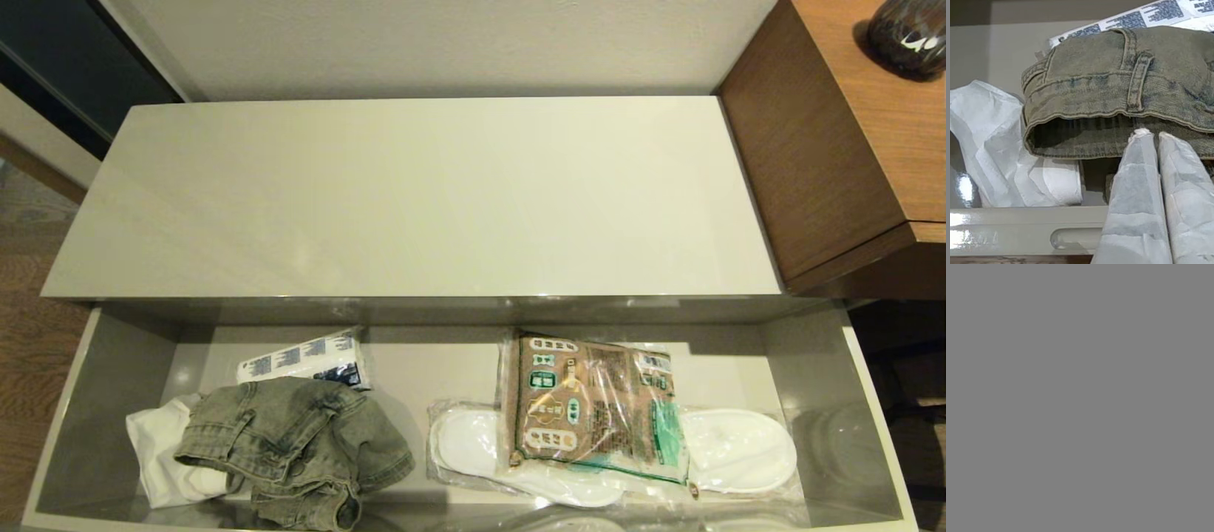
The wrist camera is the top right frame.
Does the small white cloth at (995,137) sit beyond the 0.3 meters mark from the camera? yes
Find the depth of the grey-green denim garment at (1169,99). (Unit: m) 0.316 meters
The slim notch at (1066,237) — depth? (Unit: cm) 26.0 centimeters
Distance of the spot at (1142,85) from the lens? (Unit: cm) 32.6 centimeters
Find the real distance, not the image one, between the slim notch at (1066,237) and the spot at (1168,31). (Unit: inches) 8.4 inches
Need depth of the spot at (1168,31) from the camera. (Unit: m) 0.379 meters
